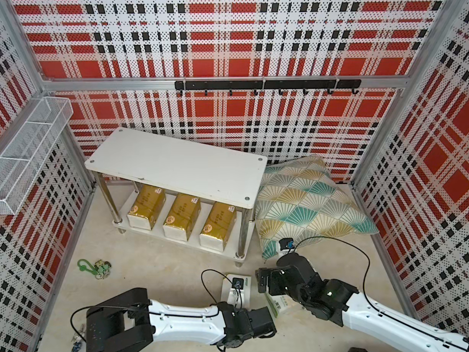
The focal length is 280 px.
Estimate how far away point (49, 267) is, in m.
0.976
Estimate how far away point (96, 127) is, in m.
1.069
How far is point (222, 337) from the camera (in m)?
0.557
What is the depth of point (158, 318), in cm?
46.9
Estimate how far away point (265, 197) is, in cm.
98.1
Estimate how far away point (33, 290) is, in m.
0.886
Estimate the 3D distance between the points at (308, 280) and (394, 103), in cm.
76.9
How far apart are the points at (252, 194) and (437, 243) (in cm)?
59.4
